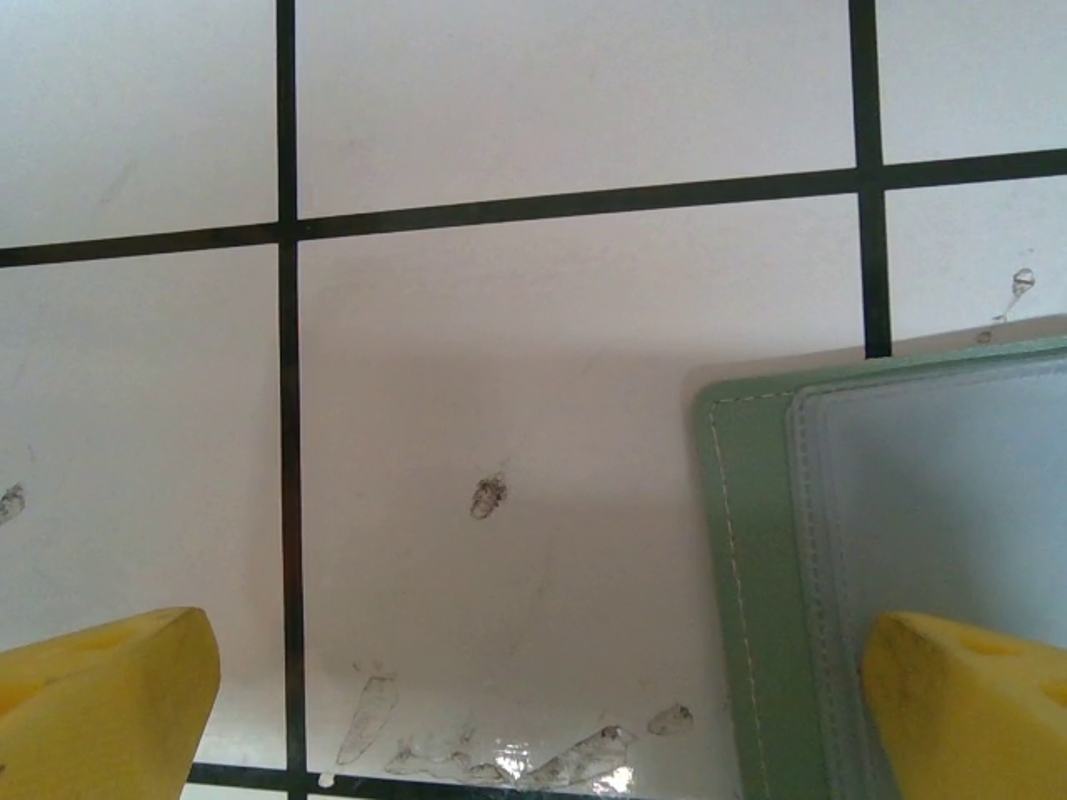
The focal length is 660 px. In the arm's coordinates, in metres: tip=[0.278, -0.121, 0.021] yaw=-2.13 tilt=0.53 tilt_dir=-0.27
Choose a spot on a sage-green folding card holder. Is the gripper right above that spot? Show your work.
Sage-green folding card holder: pixel (791, 550)
Spot straight below the gripper: (555, 613)
Error right in the picture ≈ 0.037 m
Error up in the picture ≈ 0.013 m
Picture right, in the arm's axes = (cos(yaw), sin(yaw)) = (cos(-2.13), sin(-2.13)) = (-0.531, -0.848)
Picture up, in the arm's axes = (-sin(yaw), cos(yaw)) = (0.848, -0.531)
Move = error right × picture right + error up × picture up = 0.037 × (-0.531, -0.848) + 0.013 × (0.848, -0.531) = (-0.009, -0.038) m
Goal = tip + move = (0.278, -0.121) + (-0.009, -0.038) = (0.269, -0.159) m
Distance to move = √((-0.009)² + (-0.038)²) = 0.039 m
Lined up (within 0.02 m)? 0.039 ≥ 0.02, so no
